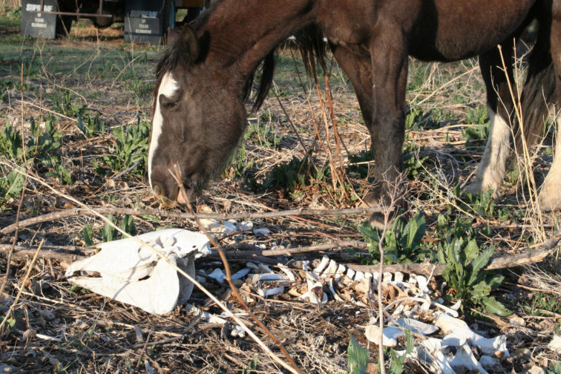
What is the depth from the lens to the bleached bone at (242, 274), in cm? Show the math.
Edges: (231, 279), (249, 268)
Physical span across the line of sight ≈ 9.5 cm
Span in the image = √((249 - 231)² + (279 - 268)²) = 21 px
Focal length ≈ 560 px
Distance from the camera = focal length × physical span / span in the image = 560 × 9.5 / 21 = 253.3 cm
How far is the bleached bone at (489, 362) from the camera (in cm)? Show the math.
Edges: (479, 360), (499, 364)
Physical span across the line of sight ≈ 7.4 cm
Span in the image = √((499 - 479)² + (364 - 360)²) = 20 px
Distance from the camera = focal length × physical span / span in the image = 560 × 7.4 / 20 = 207.2 cm
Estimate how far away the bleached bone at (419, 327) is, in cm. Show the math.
Edges: (395, 320), (435, 332)
Physical span across the line of sight ≈ 16.4 cm
Span in the image = √((435 - 395)² + (332 - 320)²) = 42 px
Distance from the camera = focal length × physical span / span in the image = 560 × 16.4 / 42 = 218.7 cm
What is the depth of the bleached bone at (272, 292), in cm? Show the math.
Edges: (257, 293), (284, 289)
Physical span across the line of sight ≈ 11.7 cm
Span in the image = √((284 - 257)² + (293 - 289)²) = 27 px
Distance from the camera = focal length × physical span / span in the image = 560 × 11.7 / 27 = 242.7 cm
